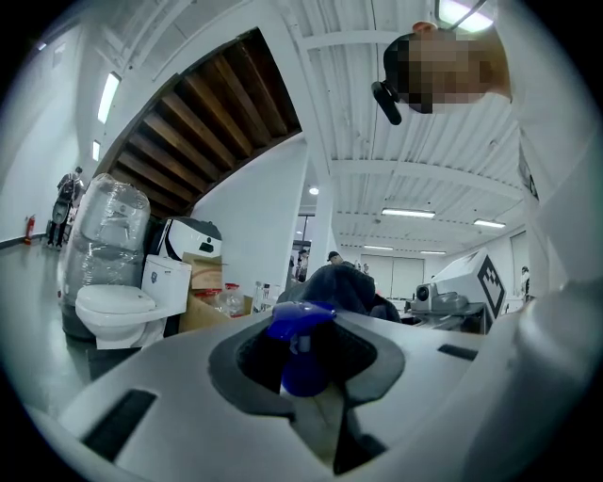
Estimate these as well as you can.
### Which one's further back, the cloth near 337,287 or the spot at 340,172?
The spot at 340,172 is the farther one.

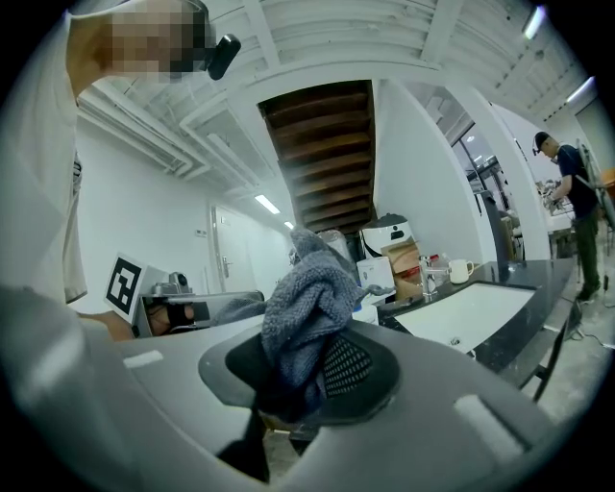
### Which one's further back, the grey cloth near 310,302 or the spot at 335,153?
The spot at 335,153 is the farther one.

